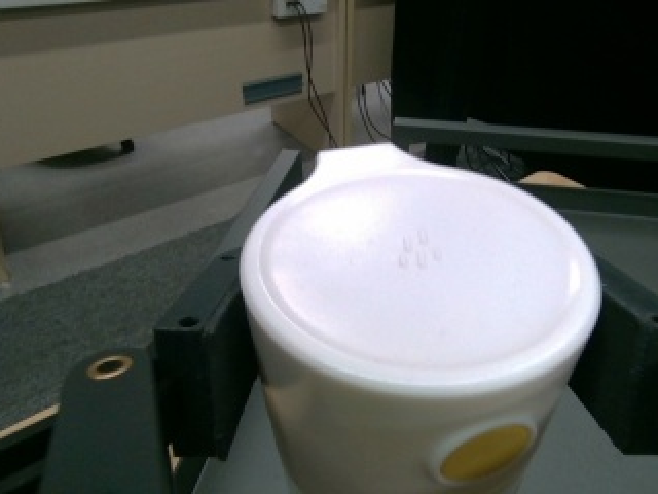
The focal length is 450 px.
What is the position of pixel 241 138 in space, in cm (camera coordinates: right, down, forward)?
(-42.4, -52.8, 221.4)

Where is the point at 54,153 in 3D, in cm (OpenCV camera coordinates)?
(-76.0, -26.0, 128.1)

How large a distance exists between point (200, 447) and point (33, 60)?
1.36 m

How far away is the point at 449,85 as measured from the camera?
1.31m

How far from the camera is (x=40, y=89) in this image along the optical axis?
1.17 metres

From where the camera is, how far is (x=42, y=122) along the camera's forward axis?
1221 mm

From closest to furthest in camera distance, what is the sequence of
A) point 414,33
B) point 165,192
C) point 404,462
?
point 404,462 < point 414,33 < point 165,192

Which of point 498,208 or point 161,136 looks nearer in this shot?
point 498,208

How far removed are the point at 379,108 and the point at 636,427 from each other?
219.6 centimetres

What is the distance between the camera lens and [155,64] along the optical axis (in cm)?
129.3

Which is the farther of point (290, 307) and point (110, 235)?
point (110, 235)

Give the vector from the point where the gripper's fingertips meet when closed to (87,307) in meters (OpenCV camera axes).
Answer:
(-0.714, 0.168, 1.219)

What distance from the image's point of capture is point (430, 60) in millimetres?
1350

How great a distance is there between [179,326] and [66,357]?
1.32m

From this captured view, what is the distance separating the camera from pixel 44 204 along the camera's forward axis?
173.7cm

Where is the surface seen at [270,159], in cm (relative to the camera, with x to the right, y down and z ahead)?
(-26.4, -39.8, 205.7)

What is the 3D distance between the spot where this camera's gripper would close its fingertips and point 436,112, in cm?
139.7

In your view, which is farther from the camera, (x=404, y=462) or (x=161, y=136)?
(x=161, y=136)

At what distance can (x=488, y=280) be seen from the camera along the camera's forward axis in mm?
69

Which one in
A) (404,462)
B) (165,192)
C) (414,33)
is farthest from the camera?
(165,192)

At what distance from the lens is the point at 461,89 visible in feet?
4.38

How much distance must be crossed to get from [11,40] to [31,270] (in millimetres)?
693

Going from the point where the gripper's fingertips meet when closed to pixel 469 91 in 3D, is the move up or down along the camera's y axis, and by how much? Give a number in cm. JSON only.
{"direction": "up", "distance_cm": 48.8}

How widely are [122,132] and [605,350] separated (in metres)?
1.48

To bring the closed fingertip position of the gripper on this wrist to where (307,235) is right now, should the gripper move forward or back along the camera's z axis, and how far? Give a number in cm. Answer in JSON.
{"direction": "back", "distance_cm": 3.3}

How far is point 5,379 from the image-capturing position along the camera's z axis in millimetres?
1144

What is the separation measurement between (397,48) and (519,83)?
0.42 meters
